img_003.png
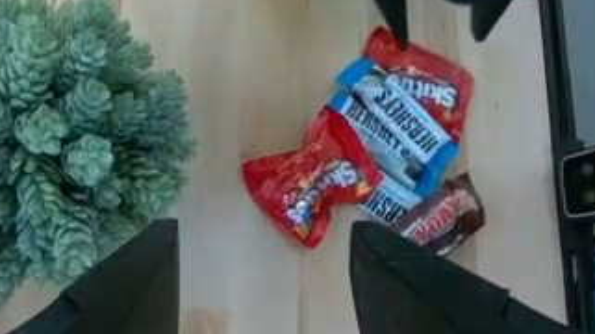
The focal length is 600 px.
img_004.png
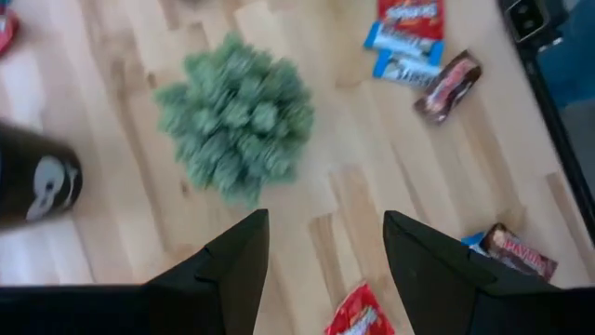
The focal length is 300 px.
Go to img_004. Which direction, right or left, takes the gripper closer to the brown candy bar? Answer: right
